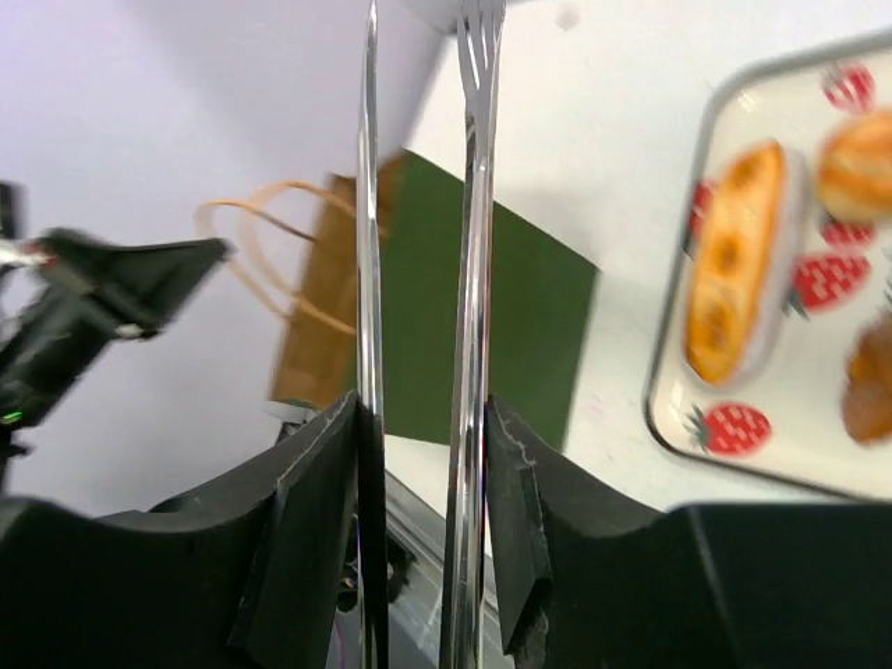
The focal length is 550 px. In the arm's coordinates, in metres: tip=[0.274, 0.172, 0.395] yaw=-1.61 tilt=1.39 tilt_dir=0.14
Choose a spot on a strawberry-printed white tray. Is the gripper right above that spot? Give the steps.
Strawberry-printed white tray: at (775, 425)
Going straight down, the gripper lands at: (423, 403)
Gap right in the image ≈ -0.004 m
Gap up in the image ≈ 0.072 m (measured parallel to the ground, though from here the point appears below the landing spot)
Image right, in the arm's axes = (cos(yaw), sin(yaw)) = (cos(-1.61), sin(-1.61)) = (-0.039, -0.999)
Image up, in the arm's axes = (-sin(yaw), cos(yaw)) = (0.999, -0.039)
Move = gap right * image right + gap up * image up = -0.004 * (-0.039, -0.999) + 0.072 * (0.999, -0.039) = (0.072, 0.001) m
Target = tip + move = (0.274, 0.172) + (0.072, 0.001) = (0.346, 0.173) m
Distance to move = sqrt(0.072^2 + 0.001^2) = 0.072 m
Lined up (within 0.02 m)? 0.072 >= 0.02, so no
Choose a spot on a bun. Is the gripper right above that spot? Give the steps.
Bun: at (750, 237)
Going straight down, the gripper lands at: (423, 403)
Gap right in the image ≈ 0.025 m
Gap up in the image ≈ 0.207 m
Image right, in the arm's axes = (cos(yaw), sin(yaw)) = (cos(-1.61), sin(-1.61)) = (-0.039, -0.999)
Image up, in the arm's axes = (-sin(yaw), cos(yaw)) = (0.999, -0.039)
Move = gap right * image right + gap up * image up = 0.025 * (-0.039, -0.999) + 0.207 * (0.999, -0.039) = (0.206, -0.033) m
Target = tip + move = (0.274, 0.172) + (0.206, -0.033) = (0.480, 0.139) m
Distance to move = sqrt(0.206^2 + (-0.033)^2) = 0.209 m
Lined up (within 0.02 m)? 0.209 >= 0.02, so no
